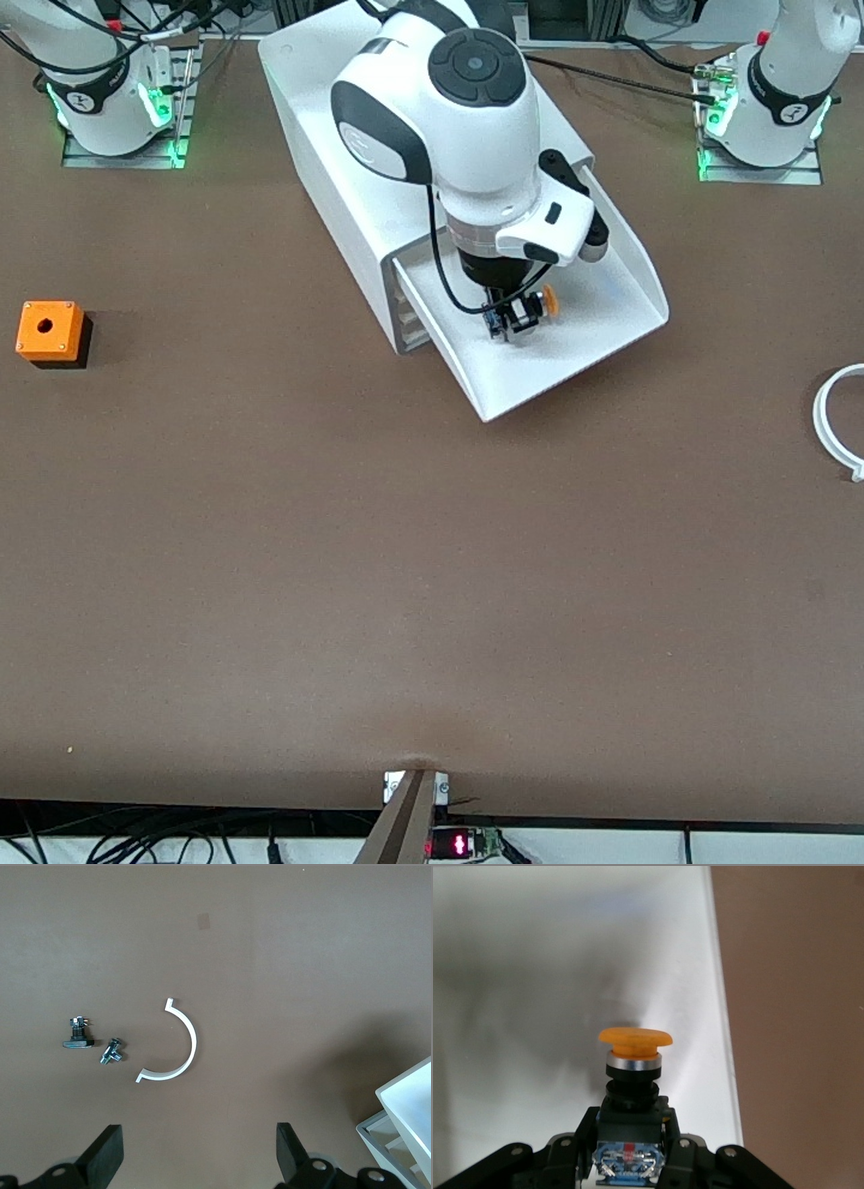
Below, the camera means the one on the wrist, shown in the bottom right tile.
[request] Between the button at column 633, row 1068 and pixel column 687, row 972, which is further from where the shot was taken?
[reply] pixel column 687, row 972
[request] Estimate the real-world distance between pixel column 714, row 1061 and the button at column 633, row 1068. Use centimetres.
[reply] About 8.9 centimetres, straight-line.
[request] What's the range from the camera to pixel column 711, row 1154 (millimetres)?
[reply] Around 115 millimetres.
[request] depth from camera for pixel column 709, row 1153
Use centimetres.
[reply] It's about 11.6 centimetres away.
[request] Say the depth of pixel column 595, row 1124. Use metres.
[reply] 0.146 metres from the camera.
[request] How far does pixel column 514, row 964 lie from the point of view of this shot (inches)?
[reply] Somewhere near 7.2 inches.
